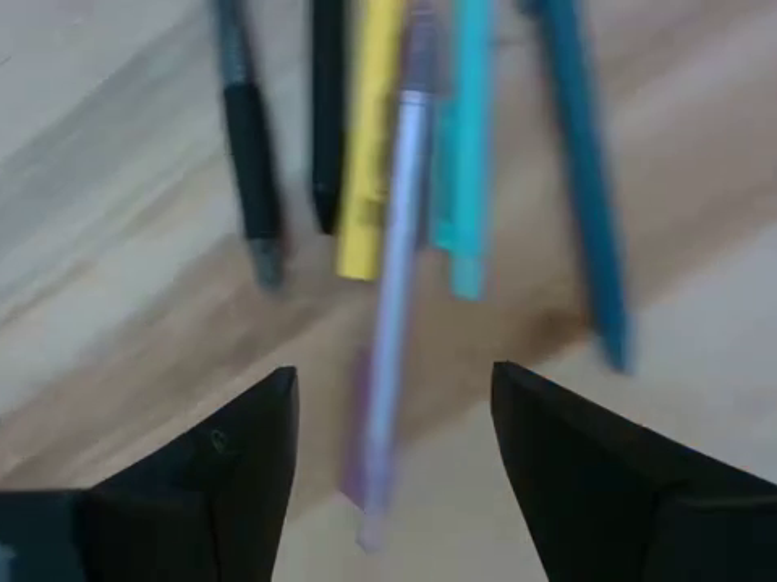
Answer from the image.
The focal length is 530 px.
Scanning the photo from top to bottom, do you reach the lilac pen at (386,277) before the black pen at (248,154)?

no

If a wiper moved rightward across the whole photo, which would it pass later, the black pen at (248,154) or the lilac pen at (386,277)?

the lilac pen

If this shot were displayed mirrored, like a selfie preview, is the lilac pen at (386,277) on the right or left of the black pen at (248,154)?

left

